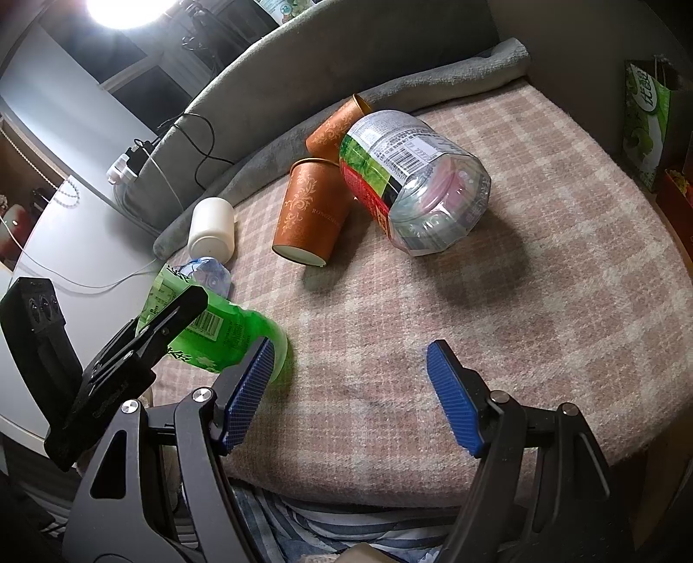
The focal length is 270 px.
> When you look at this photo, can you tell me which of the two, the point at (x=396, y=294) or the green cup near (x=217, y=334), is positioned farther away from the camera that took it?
the point at (x=396, y=294)
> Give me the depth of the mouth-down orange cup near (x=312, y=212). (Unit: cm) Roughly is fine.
22 cm
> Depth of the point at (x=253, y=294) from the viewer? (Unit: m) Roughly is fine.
0.29 m
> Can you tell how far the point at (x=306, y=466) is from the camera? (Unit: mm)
160 mm
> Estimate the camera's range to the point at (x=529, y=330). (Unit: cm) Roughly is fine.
13 cm
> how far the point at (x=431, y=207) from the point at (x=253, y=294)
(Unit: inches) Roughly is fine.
9 in
